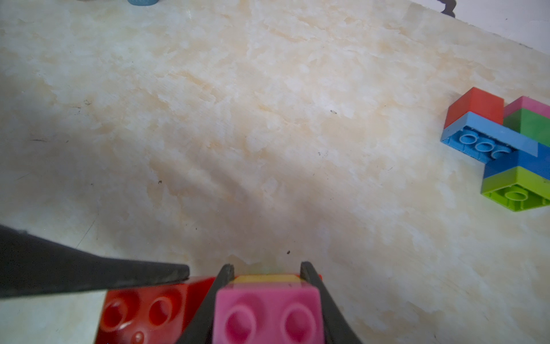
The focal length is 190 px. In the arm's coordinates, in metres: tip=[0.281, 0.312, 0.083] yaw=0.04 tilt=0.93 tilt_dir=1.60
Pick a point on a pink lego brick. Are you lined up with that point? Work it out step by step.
Pink lego brick: at (267, 312)
Spot straight below the gripper: (269, 275)
Offset right in the picture ≈ -0.001 m
Offset up in the picture ≈ -0.008 m
Picture right, in the arm's axes = (cos(yaw), sin(yaw)) = (cos(0.04), sin(0.04)) = (0.999, 0.040)
Picture up, in the arm's axes = (-sin(yaw), cos(yaw)) = (-0.040, 0.999)
Move = offset right · picture right + offset up · picture up = -0.001 · (0.999, 0.040) + (-0.008) · (-0.040, 0.999) = (-0.001, -0.008) m
New position = tip + move = (0.281, 0.312) + (-0.001, -0.008) = (0.280, 0.304) m
Distance to move = √((-0.001)² + (-0.008)²) = 0.008 m
Lined up (within 0.02 m)? 0.008 < 0.02, so yes
